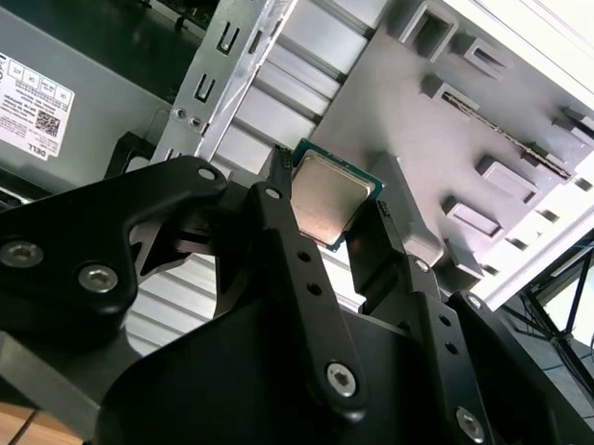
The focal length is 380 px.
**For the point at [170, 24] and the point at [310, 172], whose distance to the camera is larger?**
point at [170, 24]

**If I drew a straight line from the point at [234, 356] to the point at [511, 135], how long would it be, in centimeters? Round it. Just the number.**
34

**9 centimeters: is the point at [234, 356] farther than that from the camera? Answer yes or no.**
no

